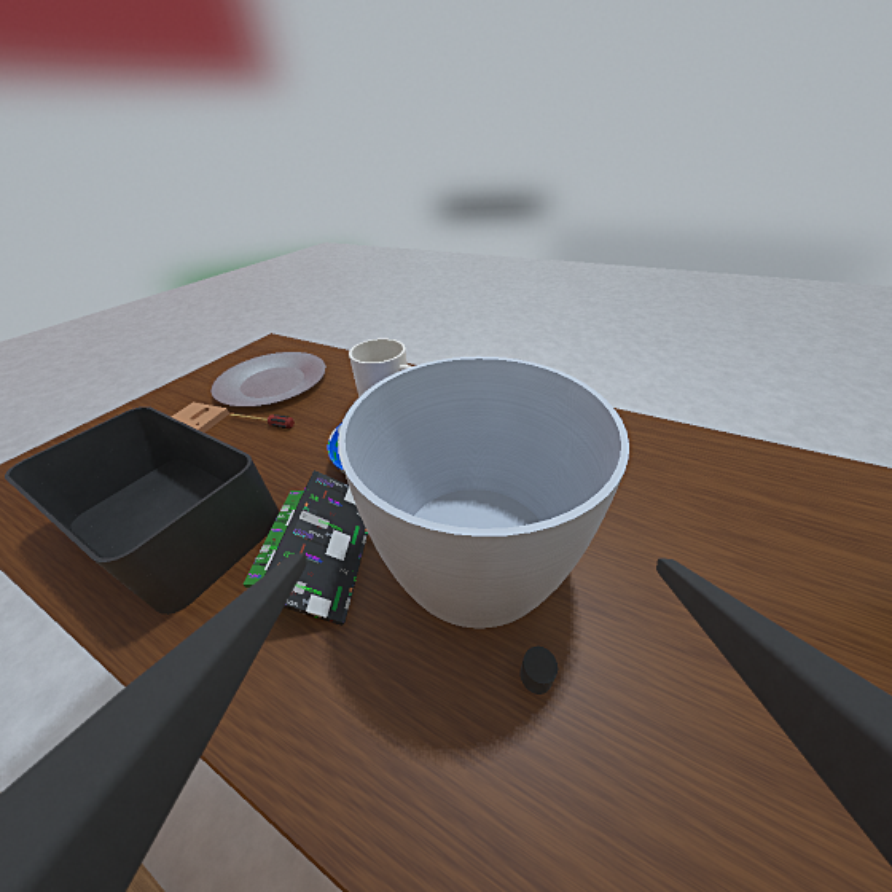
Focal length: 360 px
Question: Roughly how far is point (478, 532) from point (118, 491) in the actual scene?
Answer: approx. 521 millimetres

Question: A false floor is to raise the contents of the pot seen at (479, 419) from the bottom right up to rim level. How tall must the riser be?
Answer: approx. 164 millimetres

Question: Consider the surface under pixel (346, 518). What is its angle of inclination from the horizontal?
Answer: approx. 36 degrees

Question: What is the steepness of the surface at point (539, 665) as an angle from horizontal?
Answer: approx. 0 degrees

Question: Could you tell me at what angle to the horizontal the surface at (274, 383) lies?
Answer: approx. 0 degrees

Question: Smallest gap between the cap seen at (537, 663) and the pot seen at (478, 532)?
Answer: approx. 24 millimetres

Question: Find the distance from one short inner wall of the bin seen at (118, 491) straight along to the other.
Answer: approx. 226 millimetres

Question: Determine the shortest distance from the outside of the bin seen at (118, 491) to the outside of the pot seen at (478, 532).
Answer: approx. 129 millimetres

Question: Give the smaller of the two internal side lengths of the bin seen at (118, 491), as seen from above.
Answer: approx. 136 millimetres

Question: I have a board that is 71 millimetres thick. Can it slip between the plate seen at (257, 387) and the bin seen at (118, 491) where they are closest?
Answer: yes

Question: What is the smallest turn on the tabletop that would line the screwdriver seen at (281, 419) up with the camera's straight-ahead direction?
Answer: approx. 73 degrees

